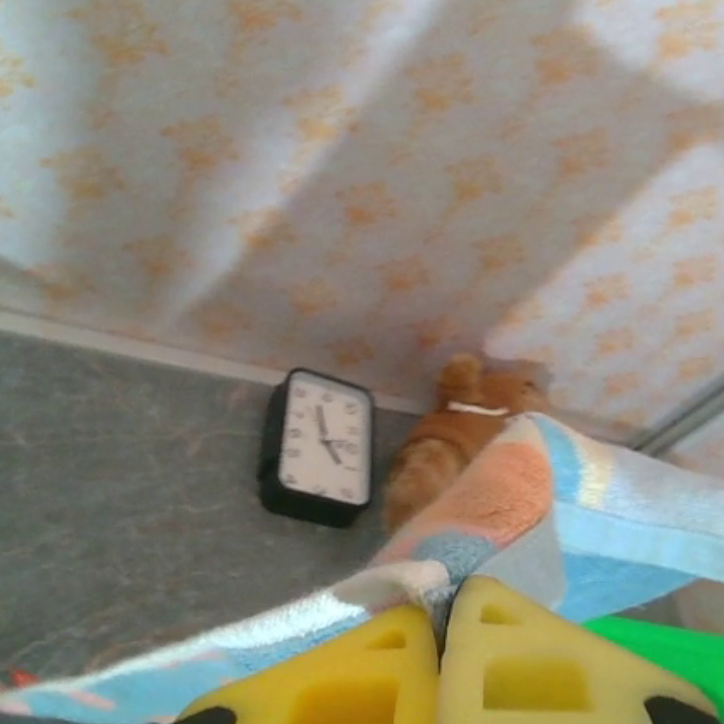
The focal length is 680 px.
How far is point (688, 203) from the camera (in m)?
0.641
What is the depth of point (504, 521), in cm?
11.6
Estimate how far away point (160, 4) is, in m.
0.434
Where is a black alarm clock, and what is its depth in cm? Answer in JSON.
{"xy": [319, 446], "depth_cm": 65.3}
